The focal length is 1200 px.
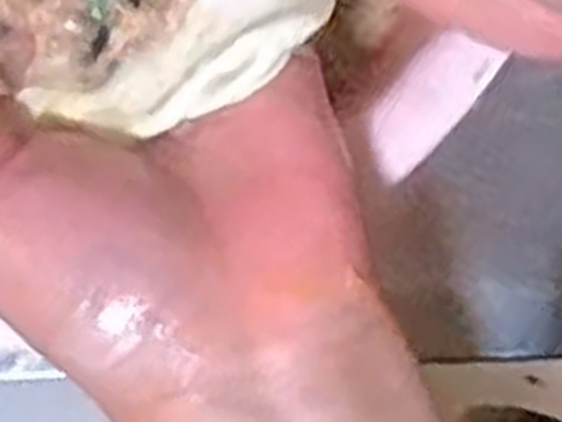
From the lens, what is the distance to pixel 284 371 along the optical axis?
0.749ft

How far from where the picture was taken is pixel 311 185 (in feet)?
0.789

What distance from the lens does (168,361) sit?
22.9 cm

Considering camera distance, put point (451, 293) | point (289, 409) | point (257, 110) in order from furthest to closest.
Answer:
1. point (451, 293)
2. point (257, 110)
3. point (289, 409)

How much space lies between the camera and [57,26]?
0.820 ft

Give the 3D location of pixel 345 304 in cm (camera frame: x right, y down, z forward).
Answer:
(1.2, 1.8, 23.4)

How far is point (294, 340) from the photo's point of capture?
0.230 meters

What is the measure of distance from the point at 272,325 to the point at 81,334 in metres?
0.036

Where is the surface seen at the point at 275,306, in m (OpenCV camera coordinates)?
(-0.001, 0.018, 0.231)

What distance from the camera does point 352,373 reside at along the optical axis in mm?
232

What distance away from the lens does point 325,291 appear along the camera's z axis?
234mm

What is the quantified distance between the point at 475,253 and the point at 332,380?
25.3 cm

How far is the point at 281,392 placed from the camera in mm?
228

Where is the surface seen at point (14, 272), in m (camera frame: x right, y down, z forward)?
(-0.051, 0.012, 0.232)

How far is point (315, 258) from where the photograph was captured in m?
0.235

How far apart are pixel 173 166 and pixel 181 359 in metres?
0.044

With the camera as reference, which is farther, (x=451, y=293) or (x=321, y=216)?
(x=451, y=293)

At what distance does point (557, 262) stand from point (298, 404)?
26.8cm

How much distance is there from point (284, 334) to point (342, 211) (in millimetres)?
28

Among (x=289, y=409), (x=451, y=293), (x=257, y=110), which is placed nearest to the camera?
(x=289, y=409)

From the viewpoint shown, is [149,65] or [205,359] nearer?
[205,359]

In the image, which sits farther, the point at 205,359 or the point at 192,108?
the point at 192,108
